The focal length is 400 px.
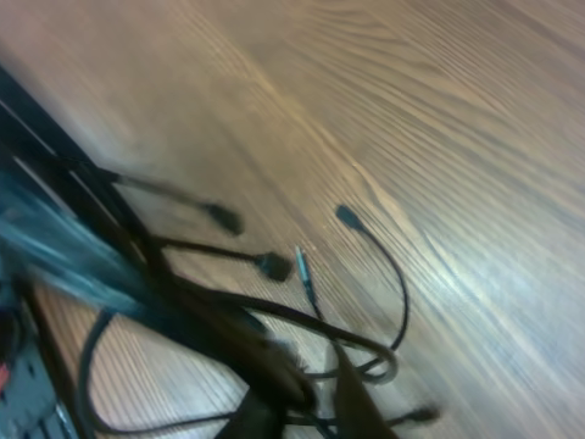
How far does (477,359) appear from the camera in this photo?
29.8 centimetres

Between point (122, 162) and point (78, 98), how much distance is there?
13.7 centimetres

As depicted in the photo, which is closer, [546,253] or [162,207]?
[546,253]

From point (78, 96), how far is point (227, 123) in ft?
0.787

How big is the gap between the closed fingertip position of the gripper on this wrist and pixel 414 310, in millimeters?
251

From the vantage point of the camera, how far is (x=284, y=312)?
0.362m

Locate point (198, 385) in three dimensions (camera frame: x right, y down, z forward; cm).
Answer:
(-8.7, 15.4, 37.4)

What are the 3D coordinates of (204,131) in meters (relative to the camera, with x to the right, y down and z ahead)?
(-0.098, -0.099, 0.450)

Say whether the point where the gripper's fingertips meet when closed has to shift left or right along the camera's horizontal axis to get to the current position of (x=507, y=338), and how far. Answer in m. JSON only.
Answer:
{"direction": "right", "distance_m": 0.160}

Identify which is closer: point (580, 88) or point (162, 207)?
point (580, 88)

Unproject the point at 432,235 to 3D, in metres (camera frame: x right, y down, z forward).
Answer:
(0.120, 0.014, 0.333)

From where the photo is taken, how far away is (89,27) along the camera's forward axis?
57.2 centimetres

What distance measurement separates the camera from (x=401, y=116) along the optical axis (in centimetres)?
37.2

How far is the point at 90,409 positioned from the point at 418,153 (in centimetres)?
40.7

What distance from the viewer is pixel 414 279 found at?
32.9cm

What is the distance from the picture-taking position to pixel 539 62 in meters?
0.338

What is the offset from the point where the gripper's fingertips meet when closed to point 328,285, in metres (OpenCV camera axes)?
(0.026, 0.025, 0.259)

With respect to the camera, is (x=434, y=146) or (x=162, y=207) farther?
(x=162, y=207)

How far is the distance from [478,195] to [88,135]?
0.463 m

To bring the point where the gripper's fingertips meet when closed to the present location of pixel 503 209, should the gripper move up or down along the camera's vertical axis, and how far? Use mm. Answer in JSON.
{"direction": "up", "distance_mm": 43}

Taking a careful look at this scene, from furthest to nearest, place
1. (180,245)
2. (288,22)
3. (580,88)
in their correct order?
1. (288,22)
2. (180,245)
3. (580,88)

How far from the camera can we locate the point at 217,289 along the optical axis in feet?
1.290

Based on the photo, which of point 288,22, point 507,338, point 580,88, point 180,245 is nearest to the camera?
point 507,338

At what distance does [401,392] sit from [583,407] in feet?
0.418

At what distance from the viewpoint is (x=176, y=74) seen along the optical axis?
489mm

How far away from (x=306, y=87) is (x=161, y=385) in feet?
1.088

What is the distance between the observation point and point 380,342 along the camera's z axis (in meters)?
0.326
